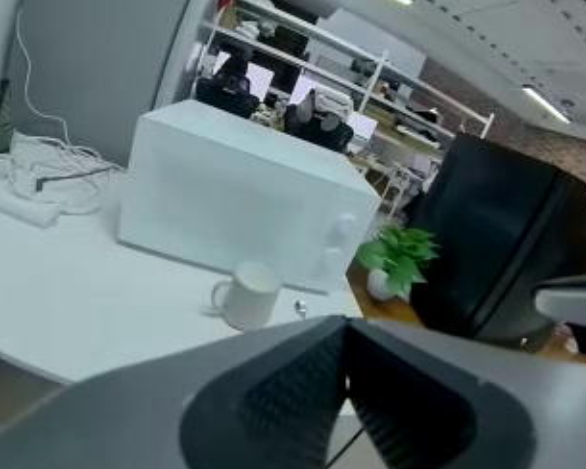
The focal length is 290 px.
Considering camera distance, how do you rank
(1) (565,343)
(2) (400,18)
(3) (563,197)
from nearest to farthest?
(3) (563,197), (1) (565,343), (2) (400,18)

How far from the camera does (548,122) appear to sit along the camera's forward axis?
3.73 m

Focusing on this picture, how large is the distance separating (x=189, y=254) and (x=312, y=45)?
16.497 feet

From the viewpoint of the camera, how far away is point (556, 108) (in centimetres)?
300.6

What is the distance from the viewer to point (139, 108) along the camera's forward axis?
770 mm

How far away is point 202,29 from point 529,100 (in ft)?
18.23

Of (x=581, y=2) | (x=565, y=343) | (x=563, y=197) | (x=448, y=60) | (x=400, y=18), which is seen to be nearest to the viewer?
(x=563, y=197)

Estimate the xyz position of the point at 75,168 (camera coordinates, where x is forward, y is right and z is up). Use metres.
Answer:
(0.669, -0.567, 0.148)

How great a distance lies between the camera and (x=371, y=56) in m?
2.95

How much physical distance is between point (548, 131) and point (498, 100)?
1269 millimetres

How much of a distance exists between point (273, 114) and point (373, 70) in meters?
1.68

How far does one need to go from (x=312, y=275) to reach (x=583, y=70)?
13.982 feet

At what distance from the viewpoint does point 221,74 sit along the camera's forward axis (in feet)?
6.82

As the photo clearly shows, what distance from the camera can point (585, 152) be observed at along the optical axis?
3.21 metres

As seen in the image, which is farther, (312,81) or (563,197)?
(312,81)

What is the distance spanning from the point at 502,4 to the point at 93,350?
12.651 ft

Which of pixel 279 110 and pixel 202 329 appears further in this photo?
pixel 279 110

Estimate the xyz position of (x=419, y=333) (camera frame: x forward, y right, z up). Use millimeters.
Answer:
(98, 44, -37)

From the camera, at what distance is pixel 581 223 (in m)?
0.44

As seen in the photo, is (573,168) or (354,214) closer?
(354,214)

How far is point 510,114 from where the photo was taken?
4.15 m

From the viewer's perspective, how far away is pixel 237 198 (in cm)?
50.6

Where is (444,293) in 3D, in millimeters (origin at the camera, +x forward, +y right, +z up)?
(656, 365, -155)
